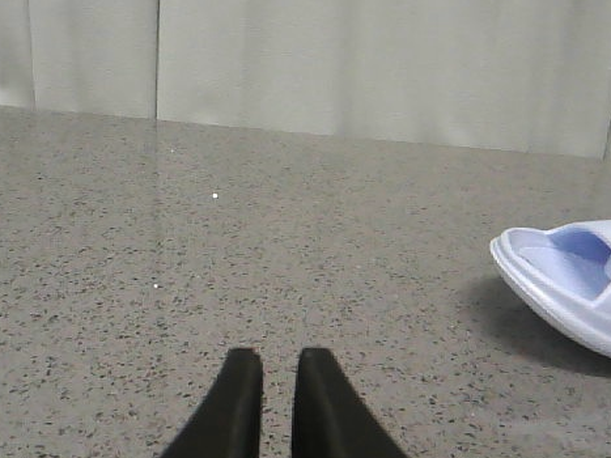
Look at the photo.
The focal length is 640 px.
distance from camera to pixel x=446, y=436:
9.9 inches.
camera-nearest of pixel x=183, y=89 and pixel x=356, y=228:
Pixel x=356, y=228.
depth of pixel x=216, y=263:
14.3 inches.
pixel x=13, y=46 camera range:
24.5 inches.
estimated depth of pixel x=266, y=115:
25.0 inches.
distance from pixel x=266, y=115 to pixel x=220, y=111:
1.8 inches.
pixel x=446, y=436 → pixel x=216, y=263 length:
6.5 inches.
